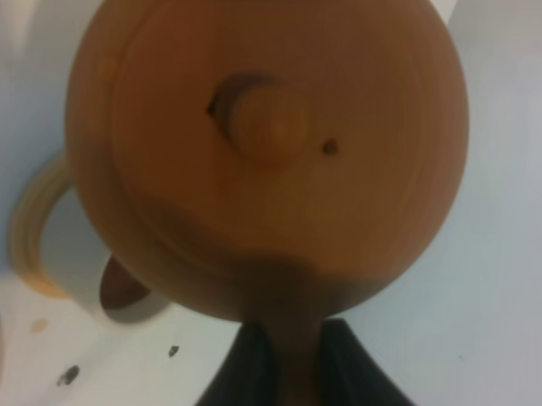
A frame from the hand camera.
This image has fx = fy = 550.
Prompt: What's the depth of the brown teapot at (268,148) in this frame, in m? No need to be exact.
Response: It's 0.12 m away.

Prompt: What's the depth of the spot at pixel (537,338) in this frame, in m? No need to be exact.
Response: It's 0.42 m away.

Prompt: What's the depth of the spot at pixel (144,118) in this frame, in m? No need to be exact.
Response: It's 0.12 m away.

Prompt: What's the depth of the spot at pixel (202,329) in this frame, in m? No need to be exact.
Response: It's 0.33 m away.

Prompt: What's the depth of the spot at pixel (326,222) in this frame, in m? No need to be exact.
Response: It's 0.12 m away.

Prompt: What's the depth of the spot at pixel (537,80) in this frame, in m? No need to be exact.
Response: It's 0.40 m away.

